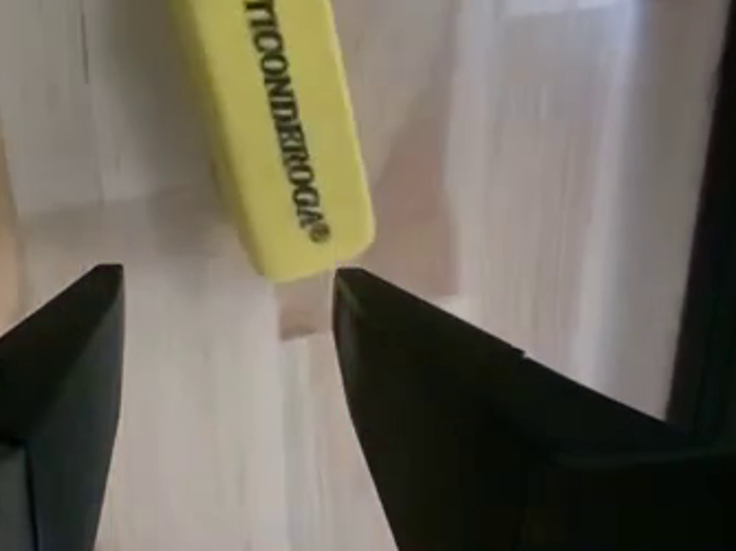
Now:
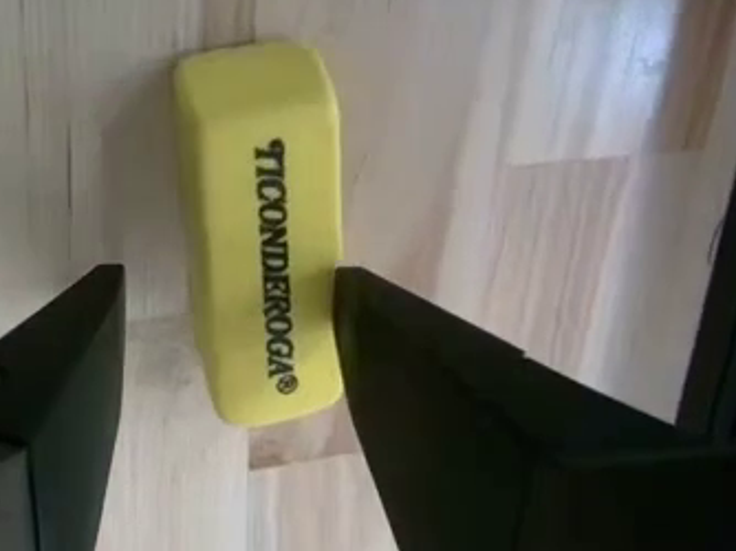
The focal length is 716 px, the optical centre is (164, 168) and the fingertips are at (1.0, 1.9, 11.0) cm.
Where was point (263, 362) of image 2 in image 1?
[291, 214]
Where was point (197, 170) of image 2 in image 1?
[196, 39]
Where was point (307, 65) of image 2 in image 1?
out of view
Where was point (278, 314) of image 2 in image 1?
[297, 163]
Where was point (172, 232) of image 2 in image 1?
[185, 100]
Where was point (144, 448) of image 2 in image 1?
[177, 321]
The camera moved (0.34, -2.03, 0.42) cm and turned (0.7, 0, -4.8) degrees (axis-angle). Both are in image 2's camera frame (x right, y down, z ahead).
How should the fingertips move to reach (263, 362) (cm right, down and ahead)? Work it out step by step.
In image 1: (291, 214)
Lens distortion: small
Without the rotation = (291, 214) rotated by (-0.7, 0, 4.8) degrees = (286, 233)
Parallax in y = 233 − 362 = -129 px
Pixels from centre = 233 − 168 = 65 px
Depth = (focal length × move down − pixels from centre × move ahead) ÷ parallax = (716 × (-2.03) − 65 × 0.42) ÷ (-129) = (-1453.48 − 27.3) ÷ (-129) = -1480.78 ÷ (-129) = 11.5 cm
Right of the camera = (x − centre x) × depth ÷ focal length = (263 − 164) × 11.5 ÷ 716 = 1.6 cm
Down from the camera = (y − centre y) × depth ÷ focal length = (362 − 168) × 11.5 ÷ 716 = 3.1 cm
From the fingertips = (right, down, depth) − fingertips = (1.6, 3.1, 11.5) − (1.0, 1.9, 11.0) = (0.6, 1.2, 0.5) cm
If I closed now, would that point be between the fingertips? maybe
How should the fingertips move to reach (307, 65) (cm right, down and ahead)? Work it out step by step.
In image 1: out of view, so can't triangulate
Estimated depth ≈ 10.4 cm
Right of the camera = (x − centre x) × depth ÷ focal length = (307 − 164) × 10.4 ÷ 716 = 2.1 cm
Down from the camera = (y − centre y) × depth ÷ focal length = (65 − 168) × 10.4 ÷ 716 = -1.5 cm
From the fingertips = (right, down, depth) − fingertips = (2.1, -1.5, 10.4) − (1.0, 1.9, 11.0) = (1.1, -3.4, -0.6) cm
If I closed now, would that point be between the fingertips? no
